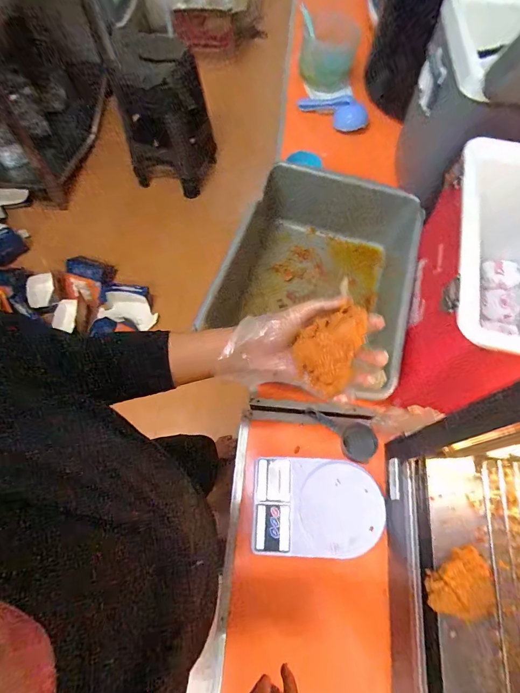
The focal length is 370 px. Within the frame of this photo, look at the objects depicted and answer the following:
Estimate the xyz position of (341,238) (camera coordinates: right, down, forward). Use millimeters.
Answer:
(190, -253, 869)

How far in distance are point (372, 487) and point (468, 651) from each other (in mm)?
227

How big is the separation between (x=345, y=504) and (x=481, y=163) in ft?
1.970

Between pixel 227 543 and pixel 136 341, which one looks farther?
pixel 227 543

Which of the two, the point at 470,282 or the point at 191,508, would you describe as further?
the point at 191,508

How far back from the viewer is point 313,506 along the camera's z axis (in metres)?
0.618

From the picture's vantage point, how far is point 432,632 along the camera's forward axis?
462mm

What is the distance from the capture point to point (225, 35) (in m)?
2.207

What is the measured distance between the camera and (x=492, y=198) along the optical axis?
0.649 metres

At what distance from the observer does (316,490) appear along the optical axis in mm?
628

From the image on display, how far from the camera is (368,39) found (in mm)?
1046

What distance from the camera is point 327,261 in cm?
90.8

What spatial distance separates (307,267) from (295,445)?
397mm

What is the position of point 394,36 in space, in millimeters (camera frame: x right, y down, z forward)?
(378, -871, 1048)

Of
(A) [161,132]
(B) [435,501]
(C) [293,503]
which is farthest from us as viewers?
(A) [161,132]

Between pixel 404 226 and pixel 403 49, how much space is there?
644 mm

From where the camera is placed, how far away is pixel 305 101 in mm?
1064

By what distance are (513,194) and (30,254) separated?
213.9 centimetres

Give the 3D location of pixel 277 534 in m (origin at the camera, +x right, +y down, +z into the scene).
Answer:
(0.028, 0.304, 0.603)

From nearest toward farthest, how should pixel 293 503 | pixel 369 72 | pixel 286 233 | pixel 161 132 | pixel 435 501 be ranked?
pixel 435 501, pixel 293 503, pixel 286 233, pixel 369 72, pixel 161 132

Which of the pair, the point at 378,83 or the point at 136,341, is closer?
the point at 136,341

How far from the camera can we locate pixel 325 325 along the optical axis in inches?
17.25

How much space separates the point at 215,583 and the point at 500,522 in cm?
44.1
